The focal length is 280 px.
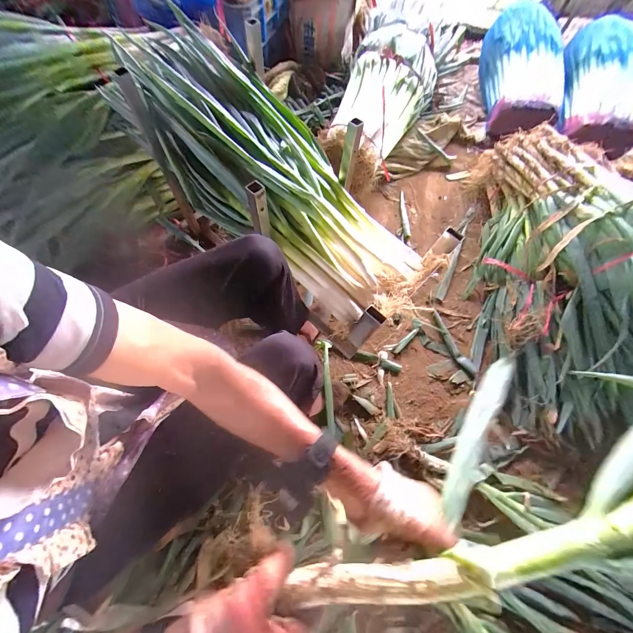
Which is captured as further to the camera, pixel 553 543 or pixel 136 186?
pixel 136 186

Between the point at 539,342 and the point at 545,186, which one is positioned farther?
the point at 545,186

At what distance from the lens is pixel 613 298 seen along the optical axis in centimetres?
67.5

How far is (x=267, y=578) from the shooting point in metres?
0.251

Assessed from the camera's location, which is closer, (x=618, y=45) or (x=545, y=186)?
(x=545, y=186)

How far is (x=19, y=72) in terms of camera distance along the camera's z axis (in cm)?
79.5

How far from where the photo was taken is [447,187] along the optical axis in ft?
3.540

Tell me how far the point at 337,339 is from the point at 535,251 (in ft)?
2.139

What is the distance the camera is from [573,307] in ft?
2.435

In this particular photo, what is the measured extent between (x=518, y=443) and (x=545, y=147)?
0.857 meters

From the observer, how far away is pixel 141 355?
24.9cm

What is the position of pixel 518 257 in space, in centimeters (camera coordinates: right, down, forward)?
(59.9, -17.4, 83.5)

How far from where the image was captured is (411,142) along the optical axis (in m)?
1.068

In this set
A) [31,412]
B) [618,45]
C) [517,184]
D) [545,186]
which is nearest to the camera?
[31,412]

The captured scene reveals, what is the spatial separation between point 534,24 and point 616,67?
1.162 ft

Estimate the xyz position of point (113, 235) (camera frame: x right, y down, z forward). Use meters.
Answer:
(-0.627, -0.251, 0.869)

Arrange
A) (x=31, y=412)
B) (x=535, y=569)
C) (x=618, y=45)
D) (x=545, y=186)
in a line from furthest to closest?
(x=618, y=45)
(x=545, y=186)
(x=535, y=569)
(x=31, y=412)

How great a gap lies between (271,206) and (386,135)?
0.668 meters

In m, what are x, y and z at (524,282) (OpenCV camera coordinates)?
(0.604, -0.098, 0.817)

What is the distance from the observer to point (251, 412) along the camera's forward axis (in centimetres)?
31.6

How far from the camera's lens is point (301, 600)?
24.6 centimetres

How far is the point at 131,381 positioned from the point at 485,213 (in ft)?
3.882

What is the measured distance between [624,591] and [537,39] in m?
1.705
